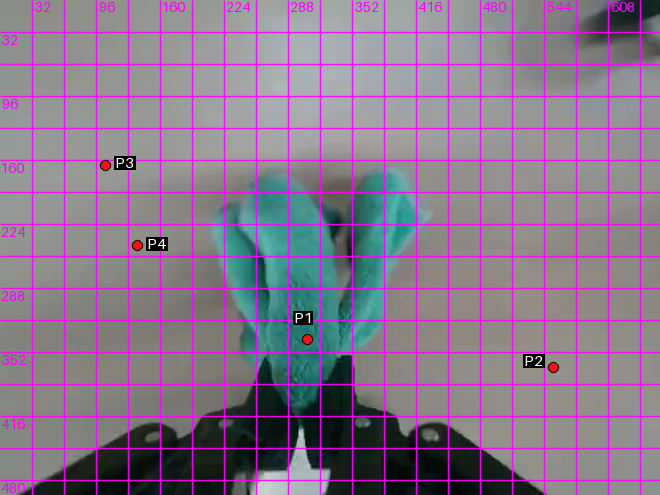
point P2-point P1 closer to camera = point P1
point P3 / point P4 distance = 66 mm
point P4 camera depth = 322 mm
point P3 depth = 300 mm
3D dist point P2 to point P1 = 349 mm
